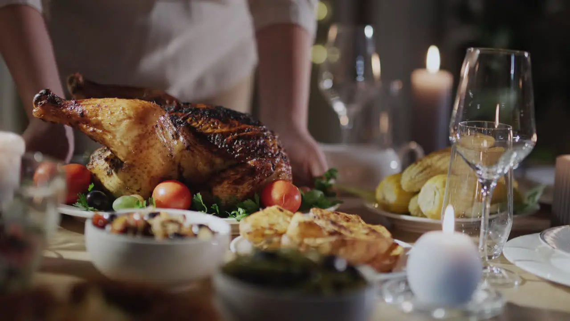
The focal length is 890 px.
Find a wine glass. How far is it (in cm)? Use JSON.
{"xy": [494, 128], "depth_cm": 88.8}
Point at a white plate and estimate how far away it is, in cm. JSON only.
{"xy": [89, 213], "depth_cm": 97.8}
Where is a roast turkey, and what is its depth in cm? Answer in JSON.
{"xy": [170, 146], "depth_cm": 105.9}
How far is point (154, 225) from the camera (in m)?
0.81
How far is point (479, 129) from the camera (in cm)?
88.7
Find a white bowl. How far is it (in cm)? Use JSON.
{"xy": [286, 305], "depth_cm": 68.1}
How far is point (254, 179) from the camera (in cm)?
106.9
